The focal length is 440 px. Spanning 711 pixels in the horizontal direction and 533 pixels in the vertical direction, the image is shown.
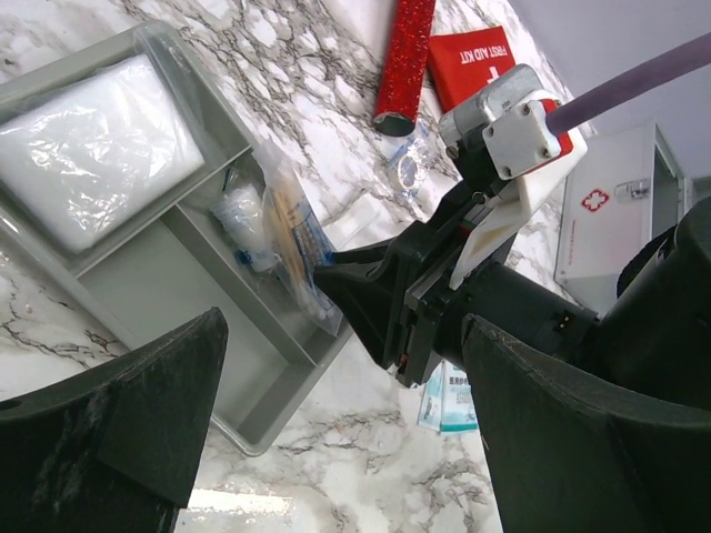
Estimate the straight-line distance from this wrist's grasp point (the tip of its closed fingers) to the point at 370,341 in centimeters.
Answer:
11.6

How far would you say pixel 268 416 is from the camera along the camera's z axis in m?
0.284

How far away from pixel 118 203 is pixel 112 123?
1.66 inches

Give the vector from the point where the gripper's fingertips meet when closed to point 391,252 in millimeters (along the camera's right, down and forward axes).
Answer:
(21, -27, 40)

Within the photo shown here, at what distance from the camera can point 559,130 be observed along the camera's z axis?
13.5cm

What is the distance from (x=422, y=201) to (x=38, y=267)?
1.075 ft

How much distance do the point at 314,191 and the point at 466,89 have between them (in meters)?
0.236

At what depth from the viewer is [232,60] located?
1.051 feet

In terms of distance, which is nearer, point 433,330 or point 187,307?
point 433,330

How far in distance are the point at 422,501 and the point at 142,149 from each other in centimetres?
37.4

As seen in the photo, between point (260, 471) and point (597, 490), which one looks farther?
point (260, 471)

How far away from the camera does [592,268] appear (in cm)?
58.2

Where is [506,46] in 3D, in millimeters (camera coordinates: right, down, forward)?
(189, -289, 553)

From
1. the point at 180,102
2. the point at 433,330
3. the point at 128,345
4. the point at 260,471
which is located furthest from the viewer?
the point at 260,471

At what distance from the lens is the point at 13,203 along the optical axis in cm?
21.8

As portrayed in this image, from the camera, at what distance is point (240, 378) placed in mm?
298

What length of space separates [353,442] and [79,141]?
0.286 meters

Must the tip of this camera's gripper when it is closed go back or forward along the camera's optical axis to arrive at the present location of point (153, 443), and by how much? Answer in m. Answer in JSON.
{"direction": "back", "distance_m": 0.048}

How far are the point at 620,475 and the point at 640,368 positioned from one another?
105 millimetres

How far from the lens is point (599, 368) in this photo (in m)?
0.168

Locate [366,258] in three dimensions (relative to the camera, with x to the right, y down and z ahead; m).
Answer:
(0.005, -0.009, 0.275)

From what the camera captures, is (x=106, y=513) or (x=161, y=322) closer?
(x=106, y=513)

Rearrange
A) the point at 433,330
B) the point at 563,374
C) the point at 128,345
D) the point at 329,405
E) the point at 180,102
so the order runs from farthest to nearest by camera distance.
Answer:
the point at 329,405 → the point at 180,102 → the point at 128,345 → the point at 433,330 → the point at 563,374

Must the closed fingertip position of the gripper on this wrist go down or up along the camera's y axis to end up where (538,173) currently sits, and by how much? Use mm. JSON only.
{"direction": "up", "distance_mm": 52}

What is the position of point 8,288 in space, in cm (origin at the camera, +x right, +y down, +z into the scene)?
(-18.2, 0.8, 22.3)

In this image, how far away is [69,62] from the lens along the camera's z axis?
0.220 metres

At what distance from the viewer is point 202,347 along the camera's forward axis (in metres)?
0.132
